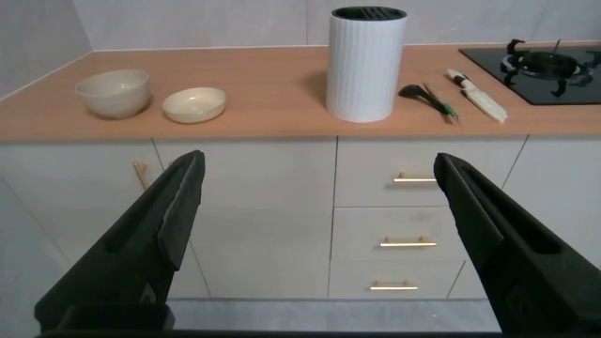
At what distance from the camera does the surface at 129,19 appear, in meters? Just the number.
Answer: 0.972
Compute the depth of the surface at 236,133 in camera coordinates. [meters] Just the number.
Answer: 0.580
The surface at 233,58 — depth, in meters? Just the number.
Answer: 0.938
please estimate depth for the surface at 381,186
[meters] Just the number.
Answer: 0.680
